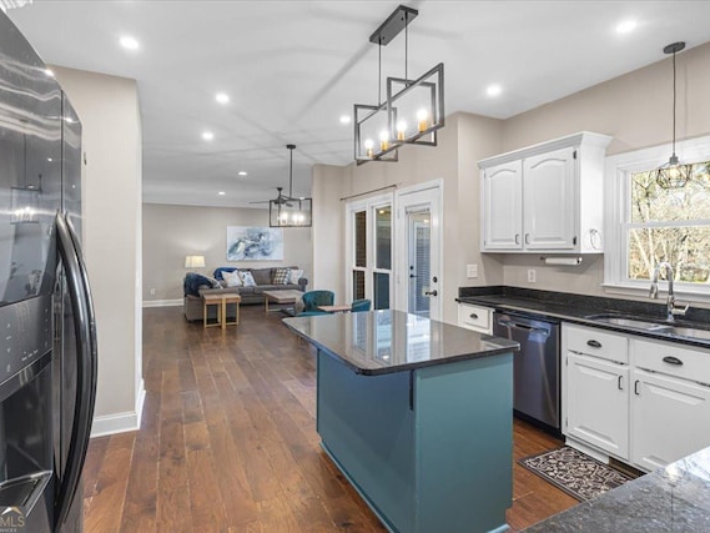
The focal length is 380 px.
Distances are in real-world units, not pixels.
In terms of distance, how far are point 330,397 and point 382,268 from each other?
304 centimetres

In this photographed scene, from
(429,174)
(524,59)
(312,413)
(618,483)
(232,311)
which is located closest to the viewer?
(618,483)

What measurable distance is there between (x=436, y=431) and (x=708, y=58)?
299 cm

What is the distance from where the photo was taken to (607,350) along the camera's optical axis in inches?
99.5

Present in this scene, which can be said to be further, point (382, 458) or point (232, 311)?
point (232, 311)

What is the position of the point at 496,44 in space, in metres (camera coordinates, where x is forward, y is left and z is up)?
(2.62, -0.95, 1.50)

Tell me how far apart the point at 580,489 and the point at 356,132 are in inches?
99.7

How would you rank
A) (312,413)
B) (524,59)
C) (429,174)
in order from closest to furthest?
(524,59)
(312,413)
(429,174)

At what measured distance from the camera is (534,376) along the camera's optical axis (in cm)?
300

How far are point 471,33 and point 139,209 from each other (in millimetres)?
2906

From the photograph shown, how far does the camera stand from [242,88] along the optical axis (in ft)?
10.8

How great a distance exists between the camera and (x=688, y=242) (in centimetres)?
279

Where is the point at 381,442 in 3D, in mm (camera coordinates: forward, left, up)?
(1934, -130, -887)

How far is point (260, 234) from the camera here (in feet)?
34.9

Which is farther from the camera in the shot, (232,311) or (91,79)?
(232,311)

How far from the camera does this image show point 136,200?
122 inches

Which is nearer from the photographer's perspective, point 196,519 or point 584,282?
point 196,519

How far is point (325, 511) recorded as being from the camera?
6.79ft

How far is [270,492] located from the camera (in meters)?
2.22

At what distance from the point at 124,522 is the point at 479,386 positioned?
76.8 inches

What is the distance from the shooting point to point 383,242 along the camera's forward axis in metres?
5.37

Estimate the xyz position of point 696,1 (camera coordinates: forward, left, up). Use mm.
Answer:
(2186, -1905, 1475)

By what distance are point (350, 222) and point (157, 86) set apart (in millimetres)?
3448
